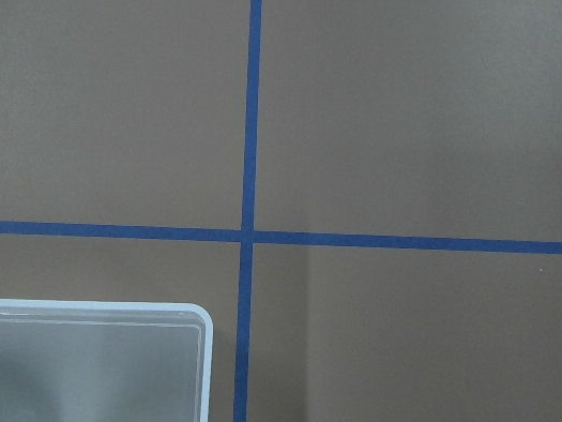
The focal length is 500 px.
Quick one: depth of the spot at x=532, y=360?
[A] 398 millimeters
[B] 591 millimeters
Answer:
[A] 398 millimeters
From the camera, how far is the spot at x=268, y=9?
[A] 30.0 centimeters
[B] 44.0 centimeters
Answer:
[B] 44.0 centimeters
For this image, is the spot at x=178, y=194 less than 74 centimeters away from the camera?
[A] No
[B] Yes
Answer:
[B] Yes
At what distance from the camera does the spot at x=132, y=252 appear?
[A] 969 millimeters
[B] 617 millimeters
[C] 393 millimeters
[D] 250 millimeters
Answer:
[C] 393 millimeters
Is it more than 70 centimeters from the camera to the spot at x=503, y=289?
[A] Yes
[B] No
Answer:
[B] No
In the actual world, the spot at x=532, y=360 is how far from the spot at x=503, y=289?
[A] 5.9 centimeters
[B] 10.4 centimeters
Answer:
[A] 5.9 centimeters
